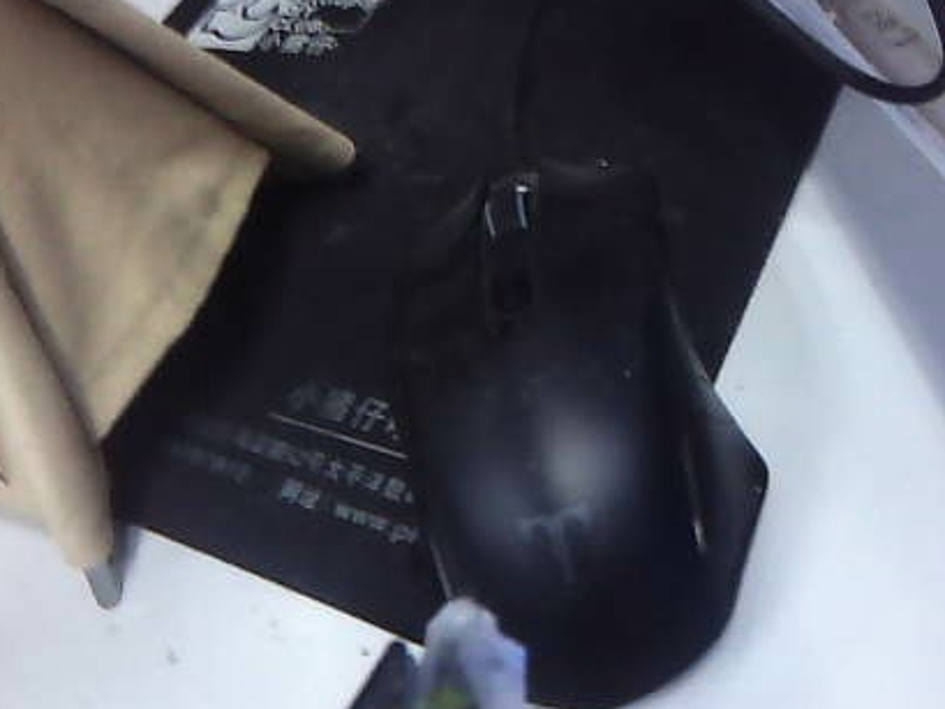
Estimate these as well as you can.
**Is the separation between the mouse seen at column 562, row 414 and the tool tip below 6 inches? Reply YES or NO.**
YES

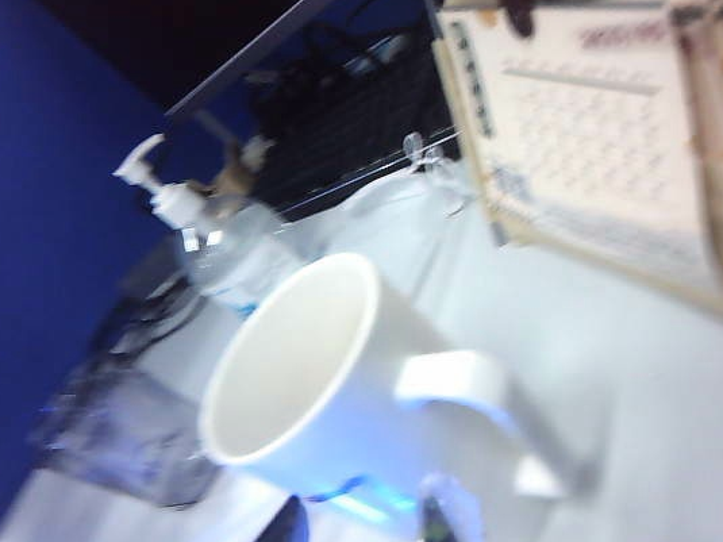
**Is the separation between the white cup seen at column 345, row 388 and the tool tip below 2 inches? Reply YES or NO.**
NO

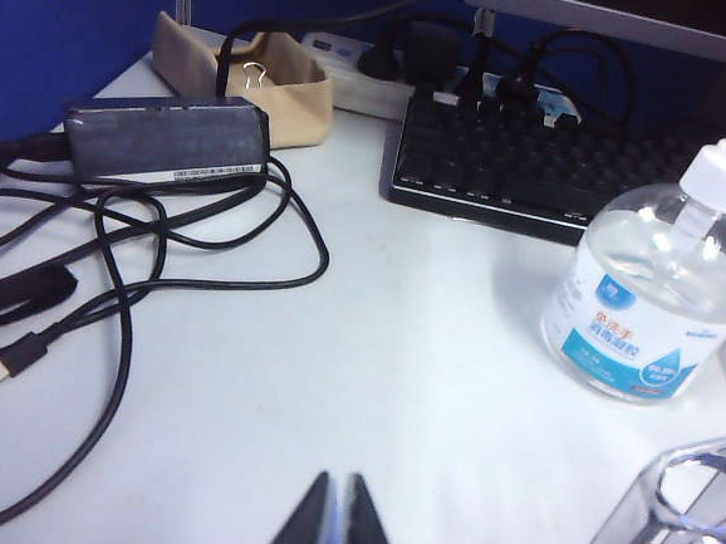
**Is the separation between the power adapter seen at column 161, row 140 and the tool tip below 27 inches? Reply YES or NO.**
YES

